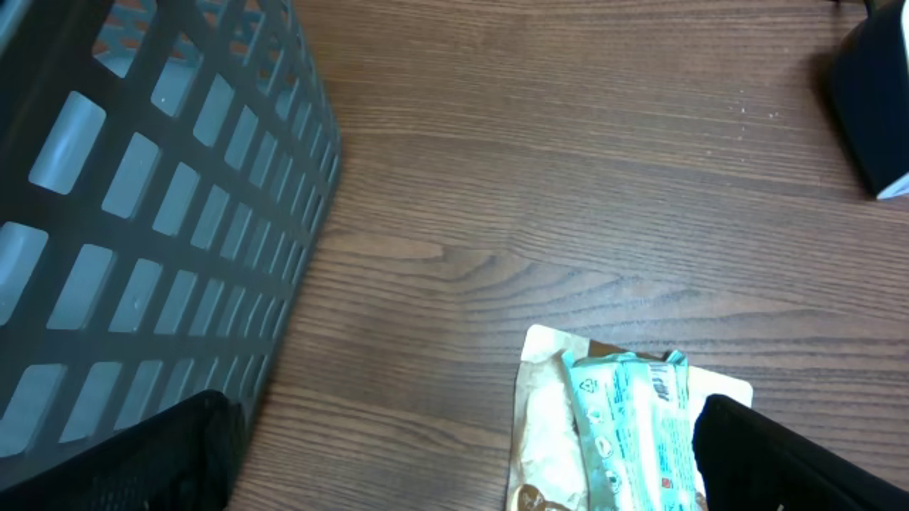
To be in line with the green packet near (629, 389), the fingertips should slide 108 mm to the right.
In the pointing direction, the distance still to close between the jaws and the green packet is 149 mm.
